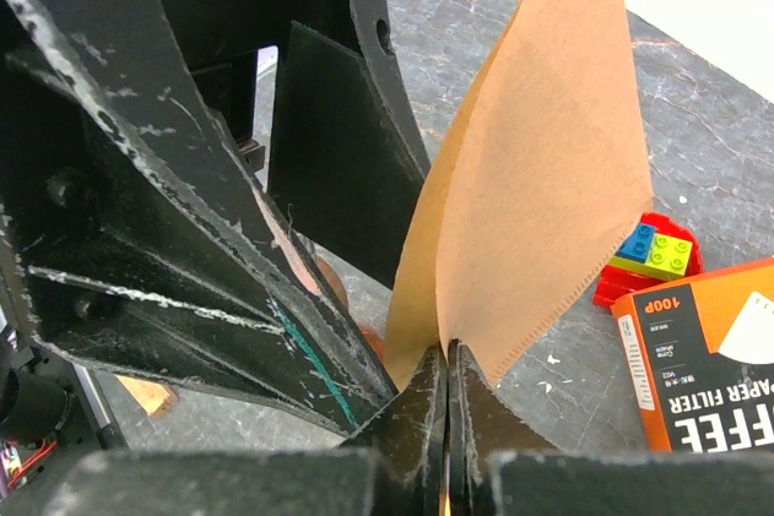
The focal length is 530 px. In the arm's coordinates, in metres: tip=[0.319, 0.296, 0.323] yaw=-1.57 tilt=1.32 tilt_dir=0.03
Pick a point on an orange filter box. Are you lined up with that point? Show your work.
Orange filter box: pixel (734, 360)
Spot straight below the gripper: (449, 355)
Gap right in the picture: about 0.169 m
Gap up in the picture: about 0.067 m
Picture right, in the arm's axes = (cos(yaw), sin(yaw)) = (cos(-1.57), sin(-1.57)) = (0.001, -1.000)
Picture up, in the arm's axes = (-sin(yaw), cos(yaw)) = (1.000, 0.001)
Move = gap right * picture right + gap up * picture up = 0.169 * (0.001, -1.000) + 0.067 * (1.000, 0.001) = (0.067, -0.169) m
Goal = tip + move = (0.319, 0.296) + (0.067, -0.169) = (0.386, 0.127) m
Length of the move = sqrt(0.067^2 + (-0.169)^2) = 0.182 m
Lined up (within 0.02 m)? 0.182 >= 0.02, so no
